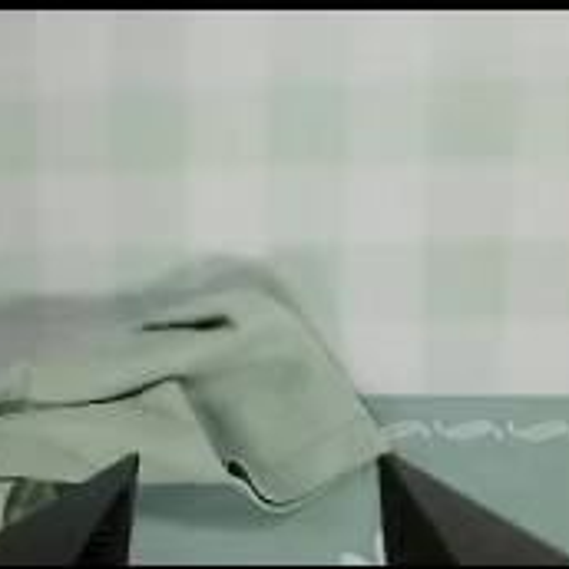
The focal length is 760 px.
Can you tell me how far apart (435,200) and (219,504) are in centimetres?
20.3

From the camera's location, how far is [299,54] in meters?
0.401

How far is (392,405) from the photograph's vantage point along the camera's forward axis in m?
0.408

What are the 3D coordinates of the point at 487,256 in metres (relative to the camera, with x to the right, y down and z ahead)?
(0.105, -0.014, 0.401)

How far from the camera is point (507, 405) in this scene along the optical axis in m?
0.406

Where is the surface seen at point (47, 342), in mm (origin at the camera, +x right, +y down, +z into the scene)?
(-133, 33, 420)

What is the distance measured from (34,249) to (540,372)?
0.923ft

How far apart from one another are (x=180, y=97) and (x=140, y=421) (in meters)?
0.178

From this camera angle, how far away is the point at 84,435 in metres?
0.418

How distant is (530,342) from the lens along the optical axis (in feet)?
1.319

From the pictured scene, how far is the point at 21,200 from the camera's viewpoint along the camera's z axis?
0.415 metres

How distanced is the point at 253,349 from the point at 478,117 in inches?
6.57

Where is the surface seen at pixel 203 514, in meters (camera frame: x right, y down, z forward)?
(-0.046, 0.130, 0.420)

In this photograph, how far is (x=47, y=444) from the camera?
41.9 centimetres

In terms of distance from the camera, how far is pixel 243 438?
41.3cm

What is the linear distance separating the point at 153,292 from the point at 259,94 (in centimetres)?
12.0

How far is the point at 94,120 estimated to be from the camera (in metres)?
0.408

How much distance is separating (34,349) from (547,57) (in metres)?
0.311
